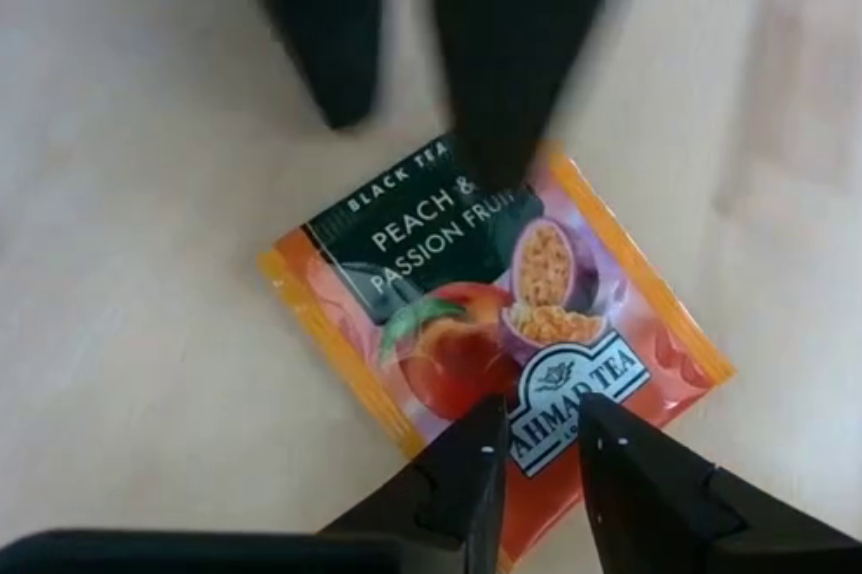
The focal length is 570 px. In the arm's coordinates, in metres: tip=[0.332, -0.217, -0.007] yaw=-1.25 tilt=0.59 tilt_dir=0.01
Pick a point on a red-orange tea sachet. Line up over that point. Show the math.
Red-orange tea sachet: at (492, 323)
Spot straight below the gripper: (523, 417)
Offset right in the image ≈ -0.007 m
Offset up in the image ≈ 0.017 m
Image right, in the arm's axes = (cos(yaw), sin(yaw)) = (cos(-1.25), sin(-1.25)) = (0.315, -0.949)
Image up, in the arm's axes = (-sin(yaw), cos(yaw)) = (0.949, 0.315)
Move = offset right × image right + offset up × image up = -0.007 × (0.315, -0.949) + 0.017 × (0.949, 0.315) = (0.014, 0.012) m
Target = tip + move = (0.332, -0.217) + (0.014, 0.012) = (0.346, -0.205) m
Distance to move = √(0.014² + 0.012²) = 0.018 m
Already lined up (within 0.02 m)? 0.018 < 0.02, so yes
